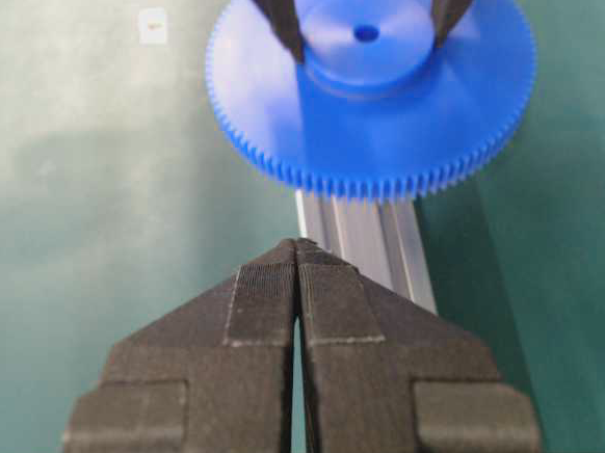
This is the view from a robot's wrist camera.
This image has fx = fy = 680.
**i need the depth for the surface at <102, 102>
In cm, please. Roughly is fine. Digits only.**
42

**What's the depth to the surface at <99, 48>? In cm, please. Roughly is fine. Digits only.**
44

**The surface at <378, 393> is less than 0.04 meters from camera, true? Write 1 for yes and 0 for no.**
0

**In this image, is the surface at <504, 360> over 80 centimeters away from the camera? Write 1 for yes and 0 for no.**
0

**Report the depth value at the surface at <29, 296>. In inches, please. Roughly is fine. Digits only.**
14

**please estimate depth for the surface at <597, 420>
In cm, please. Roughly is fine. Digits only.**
32

